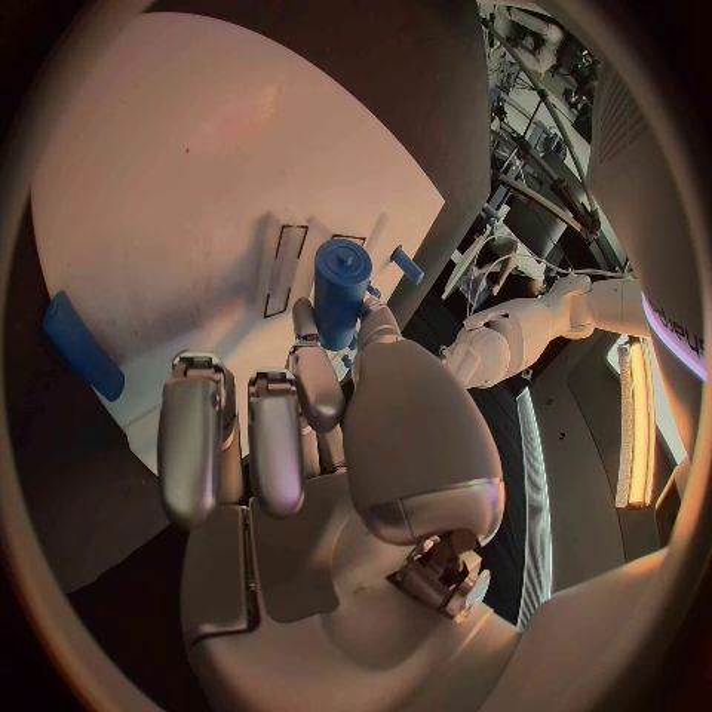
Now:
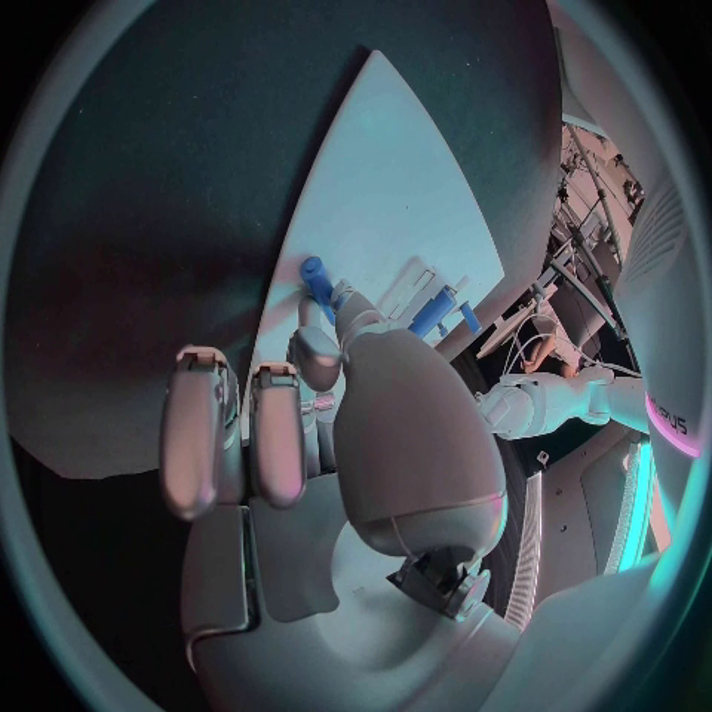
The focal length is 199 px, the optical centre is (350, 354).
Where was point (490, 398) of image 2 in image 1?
[456, 350]
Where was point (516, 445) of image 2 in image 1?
hidden
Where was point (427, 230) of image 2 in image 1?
[262, 169]
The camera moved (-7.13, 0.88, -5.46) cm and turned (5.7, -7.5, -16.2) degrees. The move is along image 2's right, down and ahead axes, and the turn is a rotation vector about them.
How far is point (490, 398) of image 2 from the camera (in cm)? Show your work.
Same point in image 1: (456, 350)
Lens distortion: too large to triangulate
Depth ≈ 34.3 cm
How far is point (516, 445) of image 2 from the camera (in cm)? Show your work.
Same point in image 1: hidden, so can't triangulate
Depth ≈ 211.7 cm
